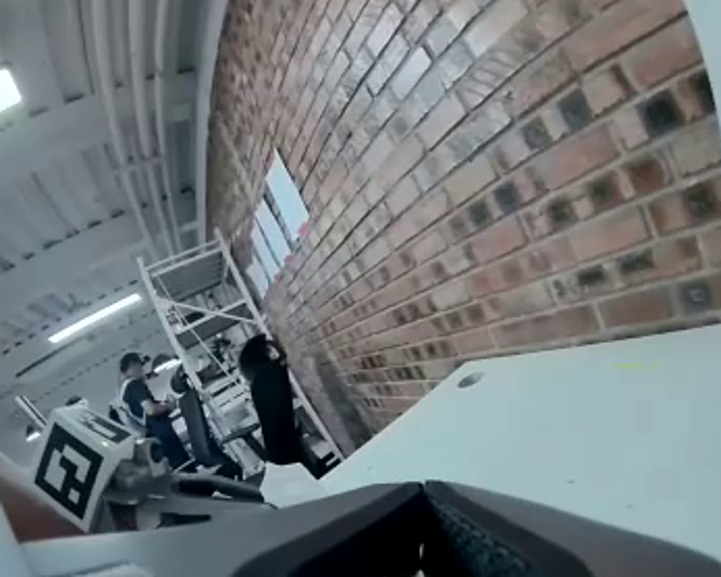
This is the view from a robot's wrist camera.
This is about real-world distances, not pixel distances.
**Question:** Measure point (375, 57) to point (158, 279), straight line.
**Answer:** 2174 millimetres

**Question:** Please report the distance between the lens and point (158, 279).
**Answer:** 2154 millimetres

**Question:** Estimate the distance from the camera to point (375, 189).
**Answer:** 766 millimetres

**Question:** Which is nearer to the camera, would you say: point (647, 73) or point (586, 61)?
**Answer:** Point (647, 73)

